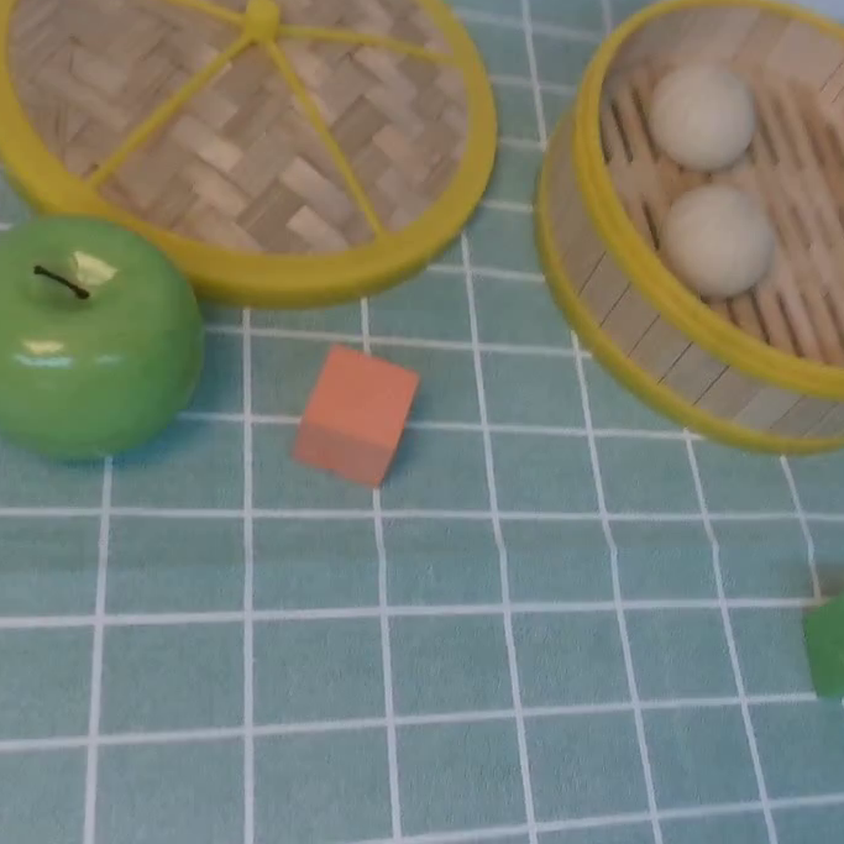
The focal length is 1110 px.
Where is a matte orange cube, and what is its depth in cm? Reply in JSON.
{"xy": [358, 407], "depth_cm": 40.7}
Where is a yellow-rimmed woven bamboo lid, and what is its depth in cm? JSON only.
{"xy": [237, 98], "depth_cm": 45.7}
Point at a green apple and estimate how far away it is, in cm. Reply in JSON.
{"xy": [73, 316], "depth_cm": 34.7}
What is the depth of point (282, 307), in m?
0.455
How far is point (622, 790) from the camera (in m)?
0.409
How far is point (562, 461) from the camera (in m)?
0.472
